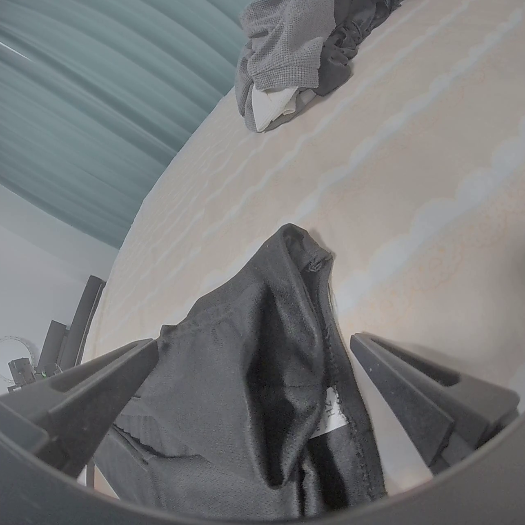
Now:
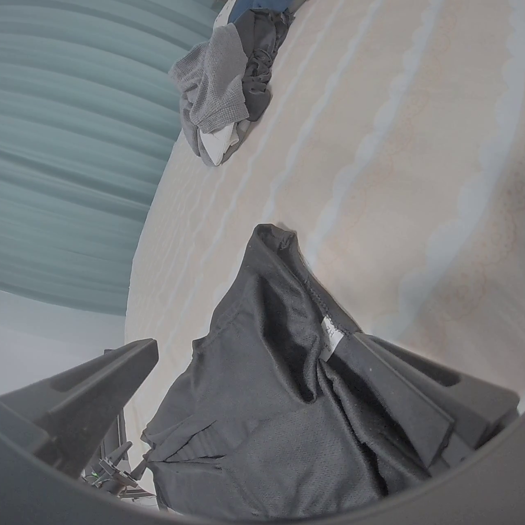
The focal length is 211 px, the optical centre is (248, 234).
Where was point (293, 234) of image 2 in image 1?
[330, 256]
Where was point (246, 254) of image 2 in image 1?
[259, 253]
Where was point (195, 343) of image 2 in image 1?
[165, 328]
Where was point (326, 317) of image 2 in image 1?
[333, 388]
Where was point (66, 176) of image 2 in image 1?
[104, 98]
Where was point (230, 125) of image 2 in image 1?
[291, 89]
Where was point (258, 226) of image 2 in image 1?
[287, 226]
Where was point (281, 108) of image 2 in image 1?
[362, 91]
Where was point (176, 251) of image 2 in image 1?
[184, 210]
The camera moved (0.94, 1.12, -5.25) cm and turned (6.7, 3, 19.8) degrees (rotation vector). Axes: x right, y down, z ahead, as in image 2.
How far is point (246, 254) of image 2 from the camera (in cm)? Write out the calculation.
Same point in image 1: (259, 253)
Lens distortion: small
With the camera's turn undone = (259, 253) rotated by (-6.7, -3, -19.8) degrees = (258, 275)
Disparity in y = 275 - 254 = 21 px
Pixels from centre = 275 - 234 = 41 px
Depth = (focal length · move down - pixels from centre · move ahead) / disparity = (211 · 1.12 - 41 · (-5.25)) / 21 = (236.32 - (-215.25)) / 21 = 451.57 / 21 = 21.5 cm
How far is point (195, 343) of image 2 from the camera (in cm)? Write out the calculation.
Same point in image 1: (165, 328)
Lens distortion: too large to triangulate
Depth ≈ 24.8 cm
